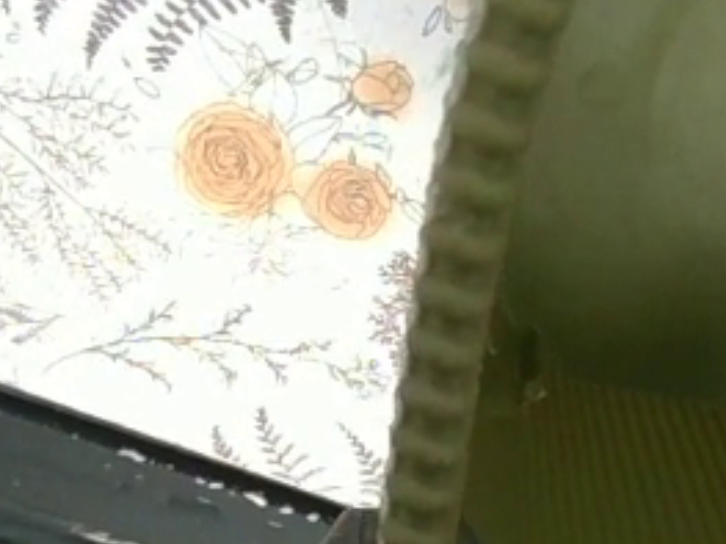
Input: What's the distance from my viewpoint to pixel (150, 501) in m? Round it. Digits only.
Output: 0.46
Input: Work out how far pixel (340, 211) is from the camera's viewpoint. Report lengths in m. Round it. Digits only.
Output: 0.40
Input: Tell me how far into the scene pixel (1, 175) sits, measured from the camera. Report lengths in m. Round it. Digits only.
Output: 0.42
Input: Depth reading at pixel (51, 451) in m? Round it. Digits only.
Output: 0.46
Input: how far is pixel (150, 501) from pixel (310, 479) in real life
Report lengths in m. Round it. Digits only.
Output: 0.07
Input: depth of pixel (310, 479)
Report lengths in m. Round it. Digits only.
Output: 0.45
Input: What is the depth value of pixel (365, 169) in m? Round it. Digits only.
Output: 0.40
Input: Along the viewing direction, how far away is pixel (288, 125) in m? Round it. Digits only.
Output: 0.40
